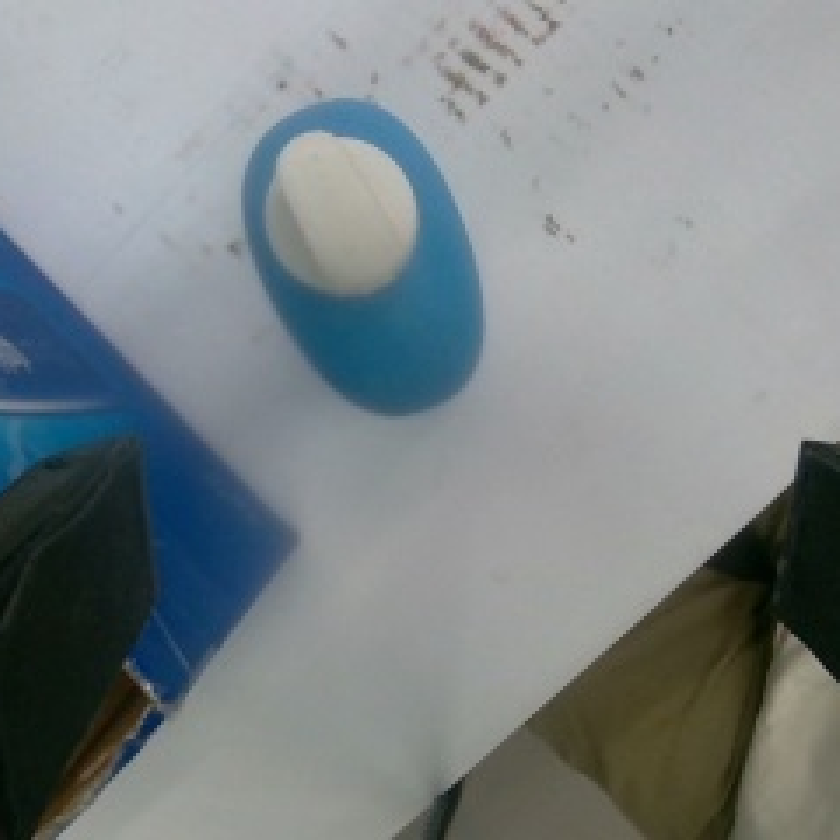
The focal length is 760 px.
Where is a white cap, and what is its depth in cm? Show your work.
Pixel: (341, 211)
Edges: (326, 292), (359, 141)
Span in pixels = sqrt((359 - 326)**2 + (292 - 141)**2) = 155 px
Actual span ~ 3.2 cm
Depth = focal length * actual span / span in pixels = 760 * 3.2 / 155 = 15.7 cm
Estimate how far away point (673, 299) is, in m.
0.344
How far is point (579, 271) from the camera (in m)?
0.345
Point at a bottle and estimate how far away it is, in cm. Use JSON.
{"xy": [369, 292], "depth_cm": 16.8}
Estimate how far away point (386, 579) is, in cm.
36.3
